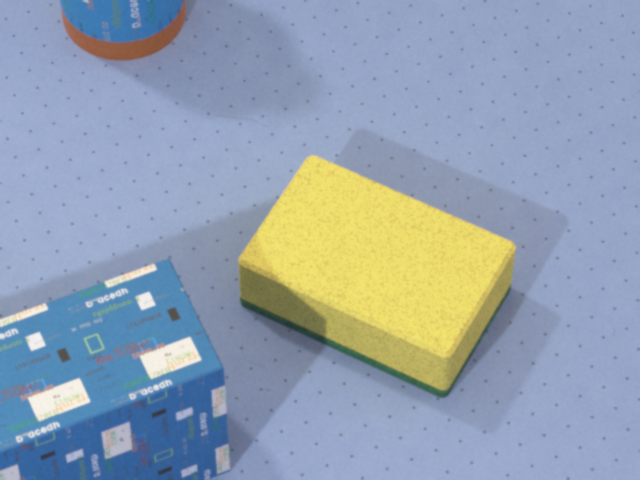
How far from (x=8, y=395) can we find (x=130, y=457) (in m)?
0.07

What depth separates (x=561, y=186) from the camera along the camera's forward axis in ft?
3.94

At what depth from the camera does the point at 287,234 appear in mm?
1138

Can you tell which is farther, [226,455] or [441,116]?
[441,116]

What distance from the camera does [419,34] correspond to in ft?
4.12

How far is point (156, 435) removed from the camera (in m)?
1.05

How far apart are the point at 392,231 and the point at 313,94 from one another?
0.12 m

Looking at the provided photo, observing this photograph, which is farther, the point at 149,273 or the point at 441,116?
the point at 441,116

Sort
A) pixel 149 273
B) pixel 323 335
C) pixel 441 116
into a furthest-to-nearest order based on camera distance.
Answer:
1. pixel 441 116
2. pixel 323 335
3. pixel 149 273

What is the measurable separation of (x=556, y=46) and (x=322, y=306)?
0.22 meters

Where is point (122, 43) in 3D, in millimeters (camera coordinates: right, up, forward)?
(-101, 100, 1234)

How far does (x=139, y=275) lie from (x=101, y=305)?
0.02 metres

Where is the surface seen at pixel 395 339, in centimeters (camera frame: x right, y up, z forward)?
(3.5, -4.6, 111.1)

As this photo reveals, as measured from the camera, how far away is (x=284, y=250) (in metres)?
1.13

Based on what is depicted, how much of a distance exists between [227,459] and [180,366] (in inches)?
3.22

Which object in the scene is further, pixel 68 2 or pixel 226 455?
pixel 68 2

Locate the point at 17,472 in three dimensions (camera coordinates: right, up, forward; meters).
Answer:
(-0.129, -0.099, 1.030)

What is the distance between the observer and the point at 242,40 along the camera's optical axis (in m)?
1.25

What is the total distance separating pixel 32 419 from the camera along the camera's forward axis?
40.13 inches

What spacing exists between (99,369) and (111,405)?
1.9 centimetres

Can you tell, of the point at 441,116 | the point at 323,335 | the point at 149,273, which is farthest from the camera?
the point at 441,116

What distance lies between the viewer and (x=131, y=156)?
47.69 inches

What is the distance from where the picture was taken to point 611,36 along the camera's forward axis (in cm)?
125.6
